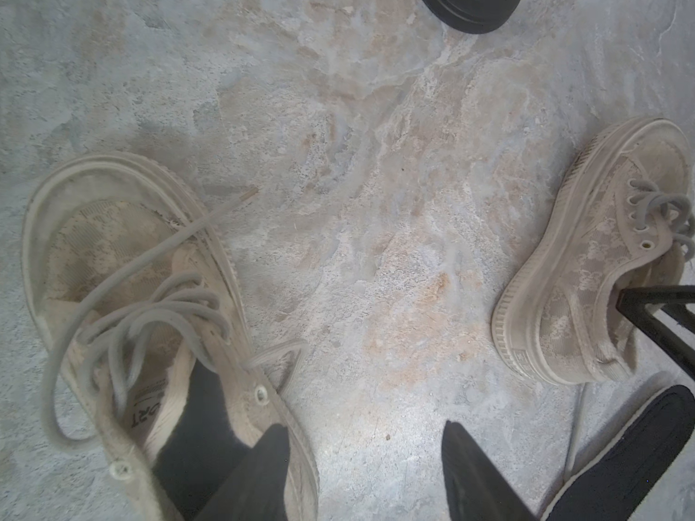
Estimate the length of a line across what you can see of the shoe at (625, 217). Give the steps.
Actual size ≈ 24.0 cm
Edge pixels: (543, 381), (673, 124)
Size in the image = √((673 - 543)² + (381 - 124)²) = 288 px
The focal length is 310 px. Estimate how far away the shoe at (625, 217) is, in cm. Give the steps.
Distance from the camera = focal length · actual size / size in the image = 310 · 24.0 / 288 = 25.8 cm
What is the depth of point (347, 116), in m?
0.237
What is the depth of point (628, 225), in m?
0.239
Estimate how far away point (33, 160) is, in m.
0.183
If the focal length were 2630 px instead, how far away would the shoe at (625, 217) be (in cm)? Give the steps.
Distance from the camera = focal length · actual size / size in the image = 2630 · 24.0 / 288 = 219.2 cm
